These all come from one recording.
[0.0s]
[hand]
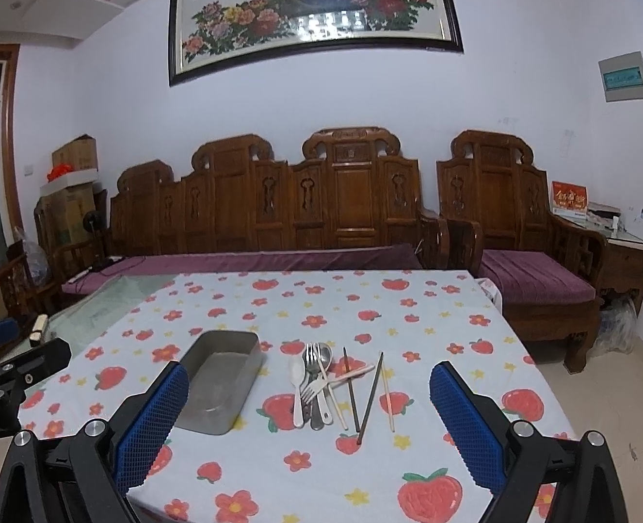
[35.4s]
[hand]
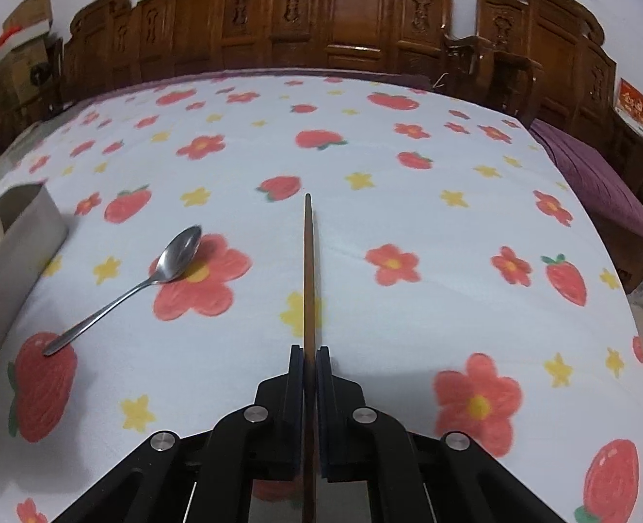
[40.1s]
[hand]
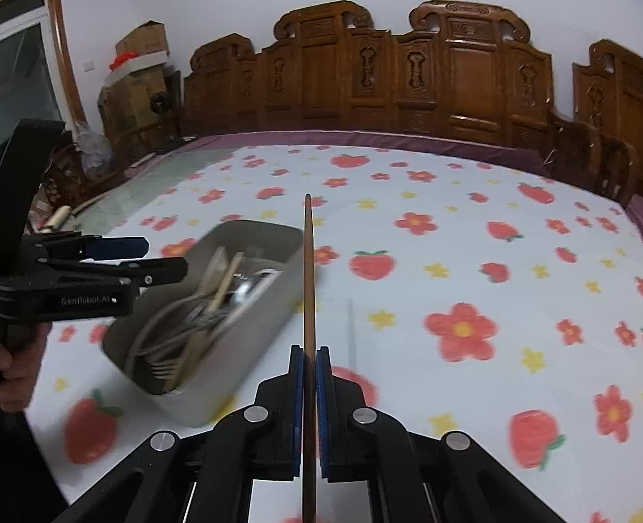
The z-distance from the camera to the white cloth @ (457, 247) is 0.3 m.
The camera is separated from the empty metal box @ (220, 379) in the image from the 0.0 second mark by 0.5 m.
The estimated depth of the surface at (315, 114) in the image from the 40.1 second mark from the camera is 1.3 m.
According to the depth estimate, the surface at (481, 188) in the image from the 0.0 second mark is 1.4 m from the camera.
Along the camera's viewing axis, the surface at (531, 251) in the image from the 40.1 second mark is 0.3 m out.
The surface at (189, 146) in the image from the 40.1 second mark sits 1.5 m from the camera.
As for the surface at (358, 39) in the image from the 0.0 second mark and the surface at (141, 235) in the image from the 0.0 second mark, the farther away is the surface at (141, 235) in the image from the 0.0 second mark.
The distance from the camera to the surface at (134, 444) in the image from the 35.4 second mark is 0.1 m.
